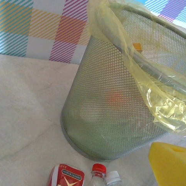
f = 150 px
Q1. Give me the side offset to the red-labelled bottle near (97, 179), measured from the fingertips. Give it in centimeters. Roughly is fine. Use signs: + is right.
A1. +6

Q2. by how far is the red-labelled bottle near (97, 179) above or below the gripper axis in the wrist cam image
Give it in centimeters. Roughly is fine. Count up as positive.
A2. -23

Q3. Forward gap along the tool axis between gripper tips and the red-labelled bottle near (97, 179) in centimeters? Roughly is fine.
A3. 14

